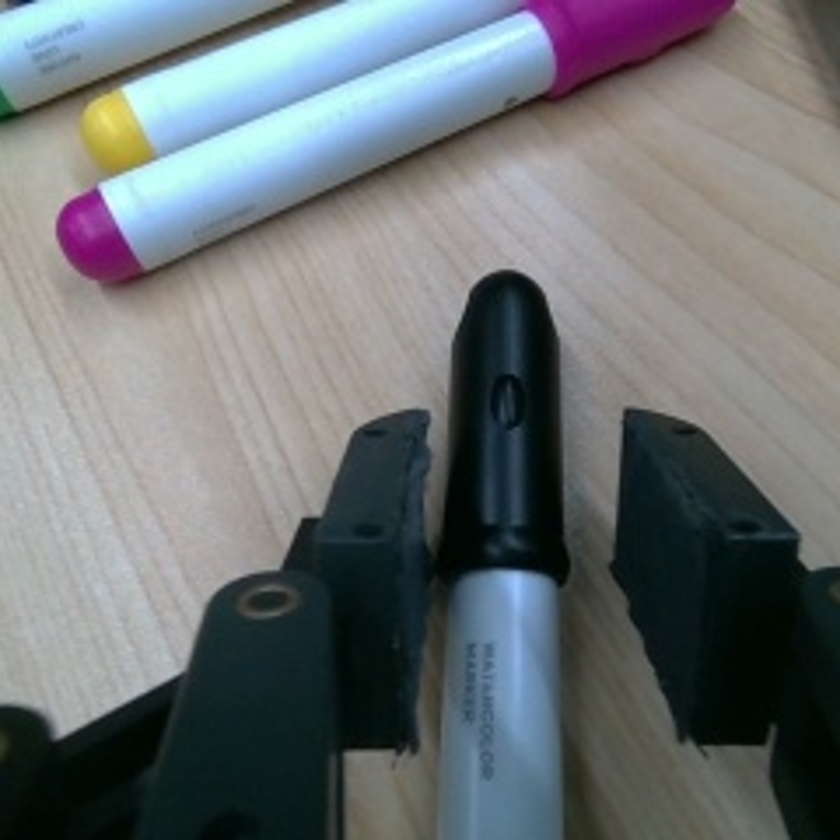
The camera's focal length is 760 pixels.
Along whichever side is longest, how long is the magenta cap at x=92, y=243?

0.014 m

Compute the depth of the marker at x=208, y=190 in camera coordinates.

0.121 m

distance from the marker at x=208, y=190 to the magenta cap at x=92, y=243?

0.020 m

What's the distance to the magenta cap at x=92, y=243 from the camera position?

0.119 m

